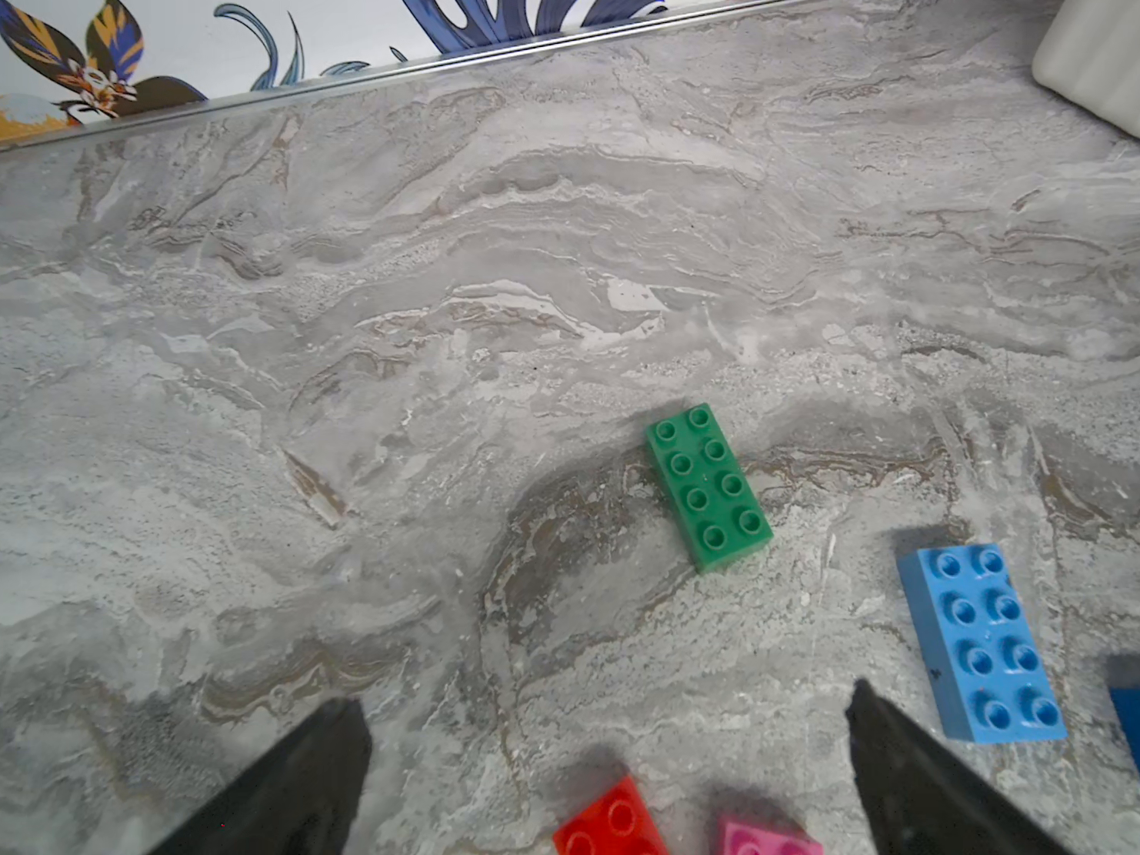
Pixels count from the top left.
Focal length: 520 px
Can you estimate how far the long blue brick at (985, 668) is from the green brick at (723, 524)? A rough figure will do.
Around 103 mm.
I need the length of the green brick at (723, 524). A rough figure will do.
Around 64 mm.
Find the true width of the green brick at (723, 524). A rough figure will do.
Around 32 mm.
Tell me how far into the scene the green brick at (723, 524) sits, measured from the camera. A rough figure will do.
Around 214 mm.
